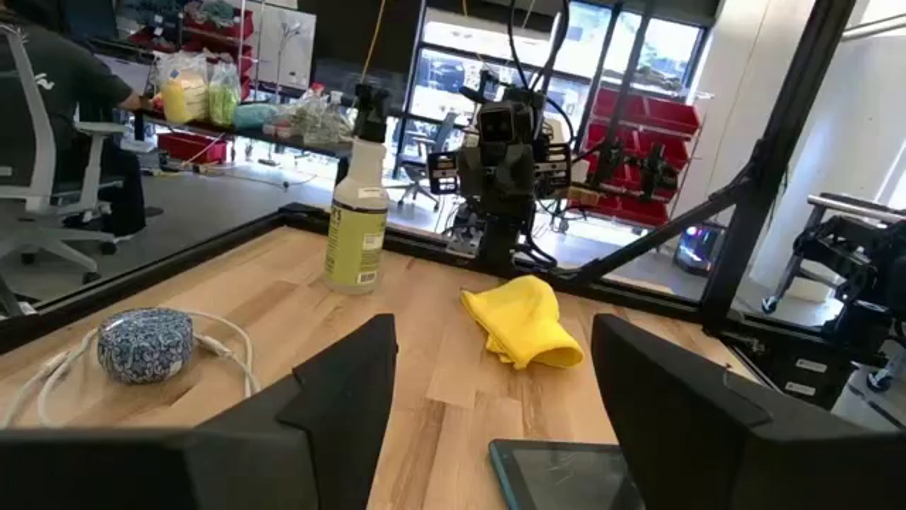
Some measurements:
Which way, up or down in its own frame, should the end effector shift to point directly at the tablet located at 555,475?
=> down
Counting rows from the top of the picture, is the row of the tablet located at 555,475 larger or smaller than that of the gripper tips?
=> larger
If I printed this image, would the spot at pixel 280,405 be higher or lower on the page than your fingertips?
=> lower
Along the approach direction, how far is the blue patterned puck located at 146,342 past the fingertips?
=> 206 mm
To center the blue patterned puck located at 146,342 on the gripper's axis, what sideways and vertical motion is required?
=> 247 mm left, then 121 mm down
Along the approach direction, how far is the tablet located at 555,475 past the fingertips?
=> 180 mm
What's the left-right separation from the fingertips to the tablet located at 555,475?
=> 66 mm right
